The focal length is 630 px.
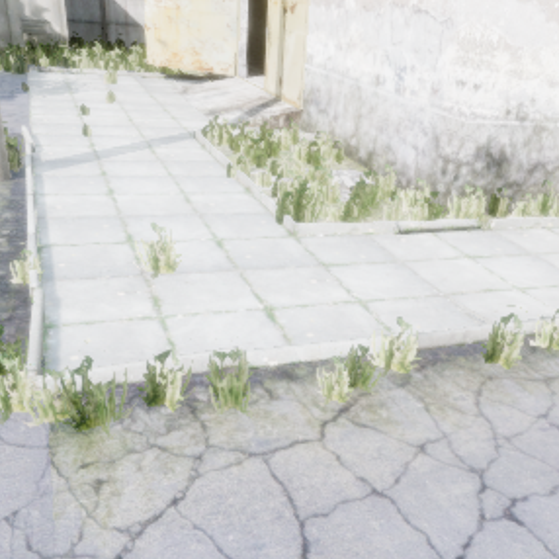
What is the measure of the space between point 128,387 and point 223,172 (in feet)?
23.4

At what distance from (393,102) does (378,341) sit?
6754 millimetres

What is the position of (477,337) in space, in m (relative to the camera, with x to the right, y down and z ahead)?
(1.85, 0.56, 5.70)

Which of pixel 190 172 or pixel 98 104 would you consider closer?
pixel 190 172

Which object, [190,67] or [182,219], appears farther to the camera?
[190,67]

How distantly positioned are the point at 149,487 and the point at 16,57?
61.7ft

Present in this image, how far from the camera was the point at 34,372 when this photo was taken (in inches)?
180

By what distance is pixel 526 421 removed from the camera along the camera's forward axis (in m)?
4.55

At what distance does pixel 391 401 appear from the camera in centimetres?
470

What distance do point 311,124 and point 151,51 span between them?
8094 mm

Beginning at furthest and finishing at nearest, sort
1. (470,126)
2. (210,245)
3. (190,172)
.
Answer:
(190,172) > (470,126) > (210,245)

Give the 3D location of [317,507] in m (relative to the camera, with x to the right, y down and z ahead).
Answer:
(0.23, 1.38, 3.57)

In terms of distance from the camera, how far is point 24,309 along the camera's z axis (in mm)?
5787

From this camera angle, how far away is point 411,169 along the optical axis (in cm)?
1060

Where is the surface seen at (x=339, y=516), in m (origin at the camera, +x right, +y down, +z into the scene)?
(0.35, 1.41, 3.49)

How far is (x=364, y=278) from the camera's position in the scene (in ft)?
23.1

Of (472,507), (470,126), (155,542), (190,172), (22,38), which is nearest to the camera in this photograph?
(155,542)

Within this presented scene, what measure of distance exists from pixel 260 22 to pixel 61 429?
948 inches

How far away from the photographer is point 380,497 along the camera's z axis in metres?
3.67

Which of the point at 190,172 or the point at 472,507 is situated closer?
the point at 472,507

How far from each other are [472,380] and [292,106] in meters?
11.6

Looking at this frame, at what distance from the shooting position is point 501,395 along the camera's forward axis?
192 inches

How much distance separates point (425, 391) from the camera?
16.0ft
